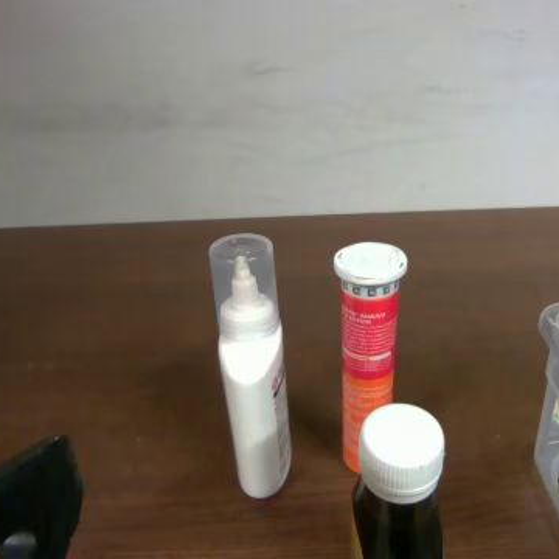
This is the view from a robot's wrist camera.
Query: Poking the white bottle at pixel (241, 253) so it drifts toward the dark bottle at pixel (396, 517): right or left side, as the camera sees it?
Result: left
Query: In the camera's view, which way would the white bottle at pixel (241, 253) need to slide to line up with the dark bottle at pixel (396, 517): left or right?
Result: right
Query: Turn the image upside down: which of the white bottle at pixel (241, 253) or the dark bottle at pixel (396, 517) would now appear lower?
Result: the white bottle
